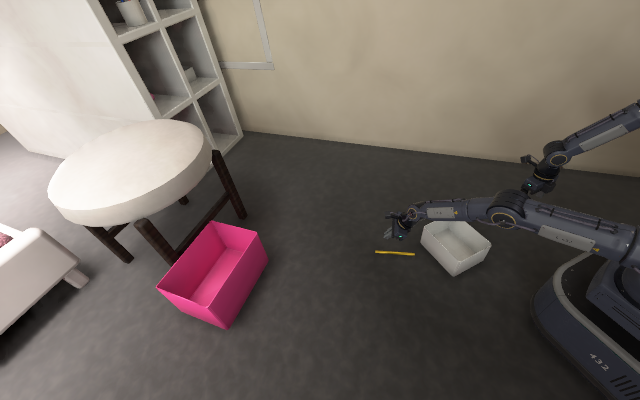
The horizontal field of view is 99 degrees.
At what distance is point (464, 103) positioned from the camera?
154.8 centimetres

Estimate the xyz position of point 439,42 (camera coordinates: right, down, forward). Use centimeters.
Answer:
(60.5, -79.7, 139.2)

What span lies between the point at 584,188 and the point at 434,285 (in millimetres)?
1059

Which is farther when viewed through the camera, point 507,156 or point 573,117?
point 507,156

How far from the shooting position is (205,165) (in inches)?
44.96

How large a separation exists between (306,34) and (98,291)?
5.737 ft

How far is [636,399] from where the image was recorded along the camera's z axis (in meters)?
0.742

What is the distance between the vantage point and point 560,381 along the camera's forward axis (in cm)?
90.5

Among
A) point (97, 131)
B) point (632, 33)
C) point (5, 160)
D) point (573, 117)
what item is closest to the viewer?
point (632, 33)

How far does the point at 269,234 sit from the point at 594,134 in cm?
133.5

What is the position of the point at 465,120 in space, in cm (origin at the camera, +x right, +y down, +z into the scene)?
(85.1, -46.5, 161.0)

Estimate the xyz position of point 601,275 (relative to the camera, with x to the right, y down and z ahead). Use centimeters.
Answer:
(77.1, 20.7, 75.4)

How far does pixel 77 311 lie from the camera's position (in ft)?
4.197

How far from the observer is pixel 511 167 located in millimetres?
1649

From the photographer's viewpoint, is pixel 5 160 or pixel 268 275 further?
pixel 5 160

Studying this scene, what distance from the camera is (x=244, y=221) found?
1.571 m

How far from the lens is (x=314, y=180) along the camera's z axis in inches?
69.30

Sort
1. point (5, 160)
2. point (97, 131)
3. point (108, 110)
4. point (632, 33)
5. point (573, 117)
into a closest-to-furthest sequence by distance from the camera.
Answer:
point (632, 33), point (573, 117), point (108, 110), point (97, 131), point (5, 160)

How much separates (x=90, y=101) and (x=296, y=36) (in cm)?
125.5

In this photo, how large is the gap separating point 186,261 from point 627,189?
2.223 m

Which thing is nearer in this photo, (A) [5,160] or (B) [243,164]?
(B) [243,164]

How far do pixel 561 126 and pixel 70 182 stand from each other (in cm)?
225.6

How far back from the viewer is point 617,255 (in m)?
0.616
